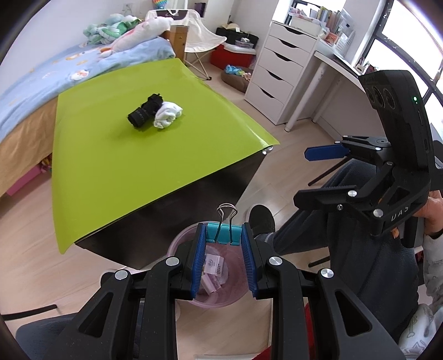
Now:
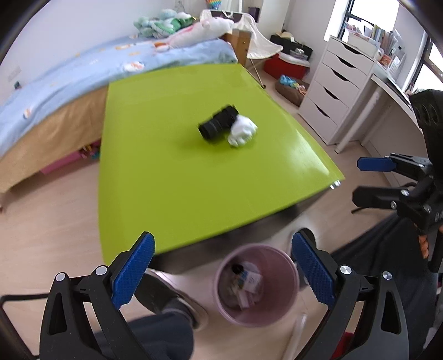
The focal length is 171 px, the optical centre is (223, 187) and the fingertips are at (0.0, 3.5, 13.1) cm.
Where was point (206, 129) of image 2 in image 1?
[133, 117]
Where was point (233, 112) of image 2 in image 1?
[158, 99]
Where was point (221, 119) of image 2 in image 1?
[148, 107]
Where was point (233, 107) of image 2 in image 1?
[157, 95]
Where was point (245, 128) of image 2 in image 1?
[167, 111]
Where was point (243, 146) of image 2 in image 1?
[168, 127]
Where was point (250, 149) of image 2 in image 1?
[176, 129]
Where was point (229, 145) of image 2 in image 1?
[155, 128]
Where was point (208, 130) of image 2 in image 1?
[134, 118]
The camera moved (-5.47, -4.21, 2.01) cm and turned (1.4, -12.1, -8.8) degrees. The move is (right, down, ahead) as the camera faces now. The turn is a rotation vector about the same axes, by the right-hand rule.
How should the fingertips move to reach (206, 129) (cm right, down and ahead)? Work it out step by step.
In image 1: (133, 117)
Lens distortion: too large to triangulate
Depth ~ 26.6 cm
Right of the camera ~ -2.8 cm
Down from the camera ~ -9.5 cm
From the fingertips = (right, down, depth) - fingertips = (-2.8, -9.5, 26.6) - (0.0, 3.5, 13.1) = (-2.8, -13.0, 13.5) cm
Would closing now pinch that exact spot? no
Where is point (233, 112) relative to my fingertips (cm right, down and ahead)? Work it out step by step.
In image 1: (158, 99)
Lens distortion: too large to triangulate
Depth ~ 28.2 cm
Right of the camera ~ 1.8 cm
Down from the camera ~ -13.4 cm
From the fingertips = (right, down, depth) - fingertips = (1.8, -13.4, 28.2) - (0.0, 3.5, 13.1) = (1.8, -16.9, 15.1) cm
Would closing now pinch that exact spot? no
